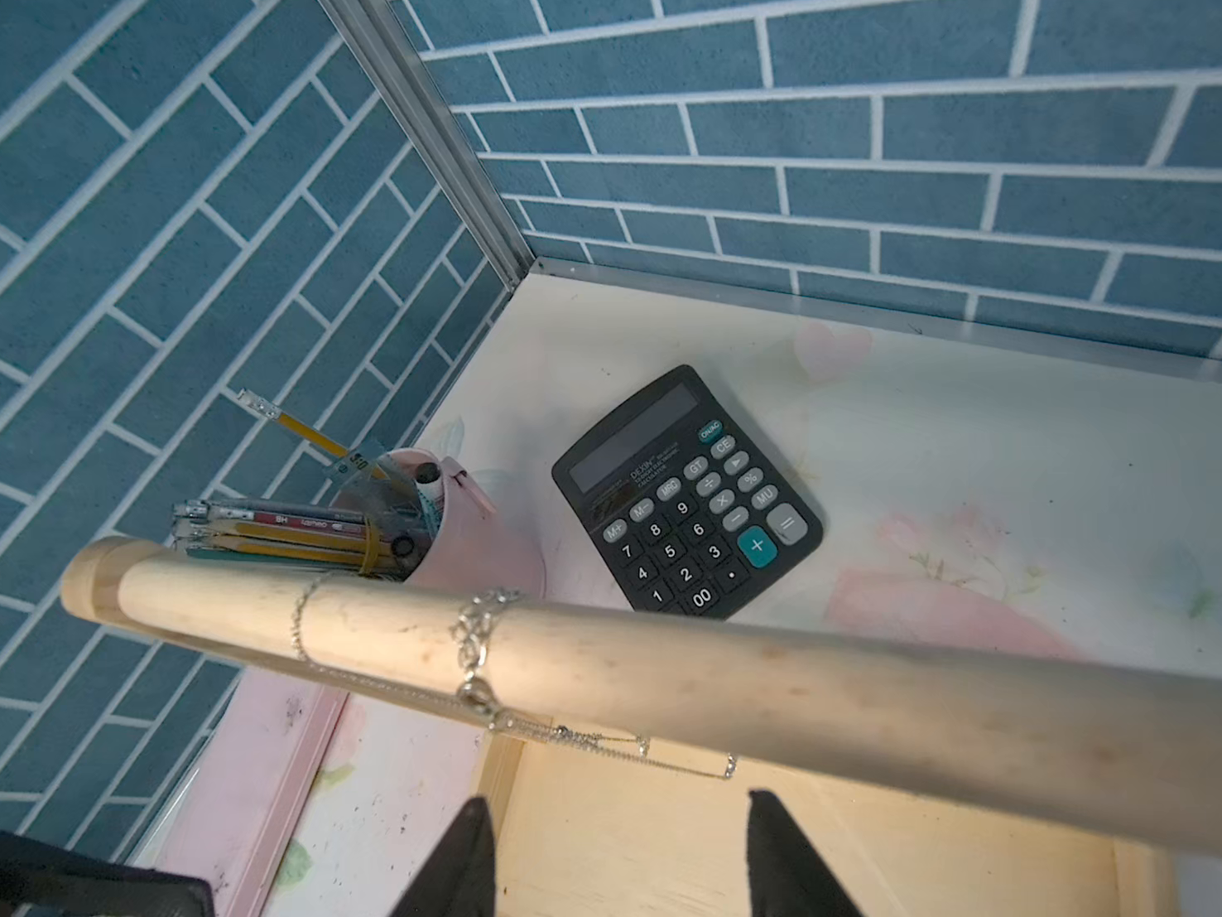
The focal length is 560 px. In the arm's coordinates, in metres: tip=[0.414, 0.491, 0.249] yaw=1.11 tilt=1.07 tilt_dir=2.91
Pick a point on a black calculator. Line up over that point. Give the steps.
Black calculator: pixel (699, 526)
Going straight down, the gripper lands at: (779, 857)
Error right in the image ~ -0.020 m
Error up in the image ~ 0.164 m
Image right, in the arm's axes = (cos(yaw), sin(yaw)) = (cos(1.11), sin(1.11)) = (0.445, 0.896)
Image up, in the arm's axes = (-sin(yaw), cos(yaw)) = (-0.896, 0.445)
Move = error right * image right + error up * image up = -0.020 * (0.445, 0.896) + 0.164 * (-0.896, 0.445) = (-0.156, 0.055) m
New position = tip + move = (0.414, 0.491) + (-0.156, 0.055) = (0.258, 0.546) m
Length of the move = sqrt((-0.156)**2 + 0.055**2) = 0.165 m
Already lined up (within 0.02 m)? 0.165 >= 0.02, so no
